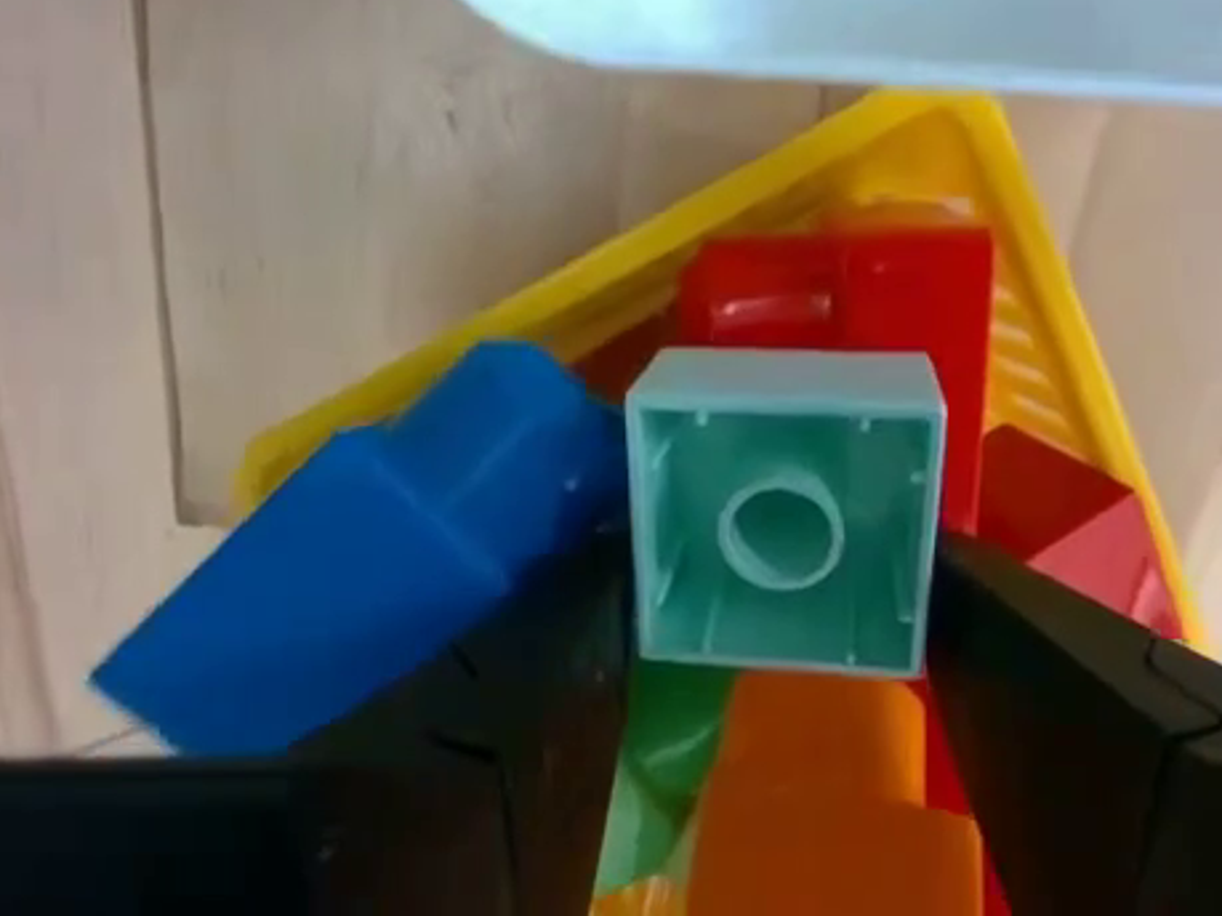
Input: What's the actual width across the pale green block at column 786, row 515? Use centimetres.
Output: 3 centimetres.
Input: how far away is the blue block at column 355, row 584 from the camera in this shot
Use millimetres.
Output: 88 millimetres.
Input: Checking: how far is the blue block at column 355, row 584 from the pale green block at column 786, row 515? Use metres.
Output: 0.04 metres.
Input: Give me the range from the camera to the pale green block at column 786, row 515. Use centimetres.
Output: 9 centimetres.
